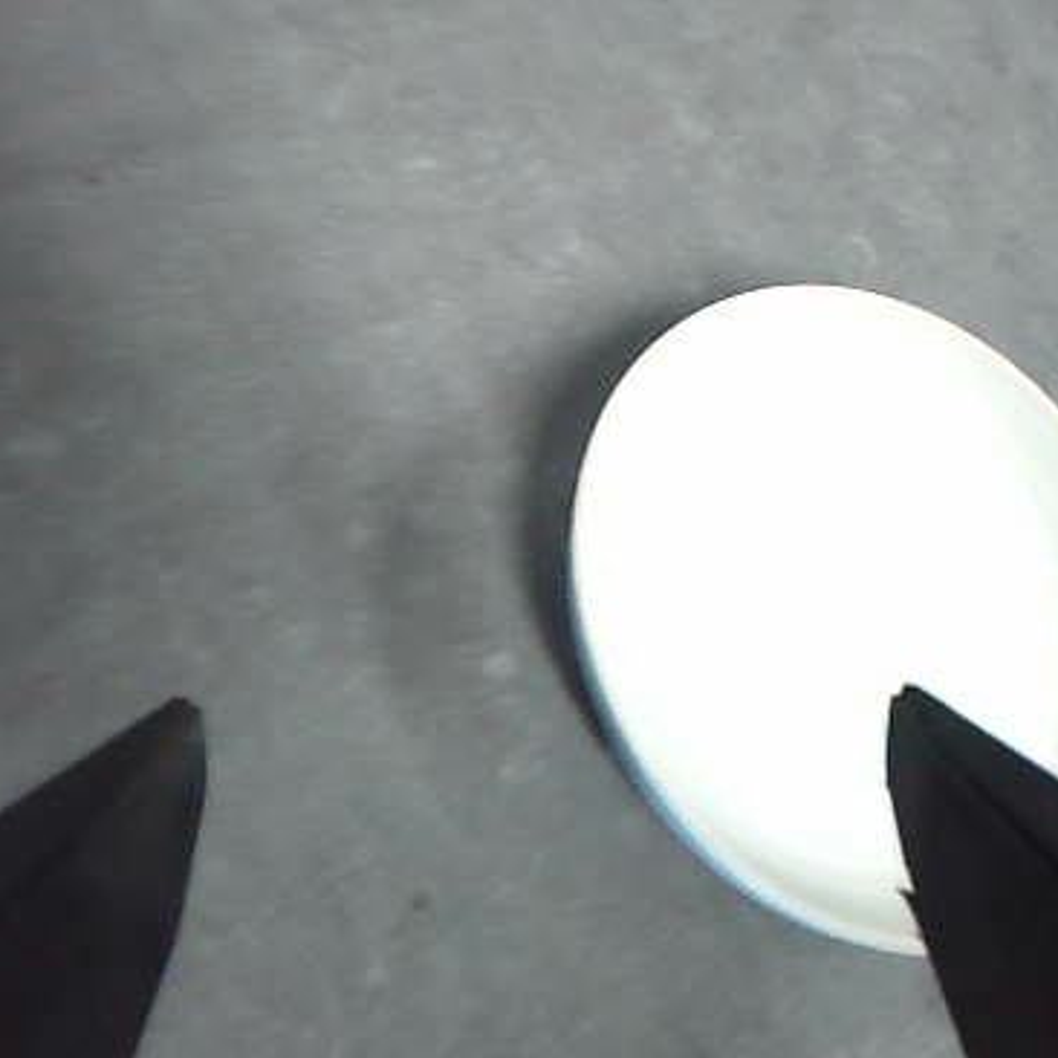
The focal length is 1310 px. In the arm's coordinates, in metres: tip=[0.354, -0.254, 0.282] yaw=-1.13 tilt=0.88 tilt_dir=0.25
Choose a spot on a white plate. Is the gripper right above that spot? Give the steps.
White plate: pixel (859, 591)
Going straight down, the gripper lands at: (342, 993)
Gap right in the image ≈ 0.156 m
Gap up in the image ≈ 0.120 m
Image right, in the arm's axes = (cos(yaw), sin(yaw)) = (cos(-1.13), sin(-1.13)) = (0.427, -0.904)
Image up, in the arm's axes = (-sin(yaw), cos(yaw)) = (0.904, 0.427)
Move = gap right * image right + gap up * image up = 0.156 * (0.427, -0.904) + 0.120 * (0.904, 0.427) = (0.175, -0.090) m
New position = tip + move = (0.354, -0.254) + (0.175, -0.090) = (0.529, -0.344) m
Length of the move = sqrt(0.175^2 + (-0.090)^2) = 0.197 m
Lined up (within 0.02 m)? 0.197 >= 0.02, so no
